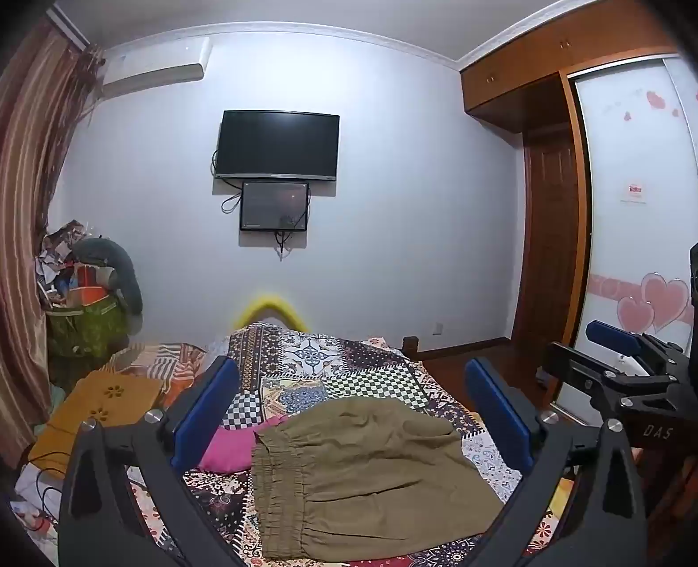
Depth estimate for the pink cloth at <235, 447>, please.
about 0.46 metres
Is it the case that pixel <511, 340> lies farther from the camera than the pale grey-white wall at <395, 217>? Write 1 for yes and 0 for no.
1
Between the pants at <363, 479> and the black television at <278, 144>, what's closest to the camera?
the pants
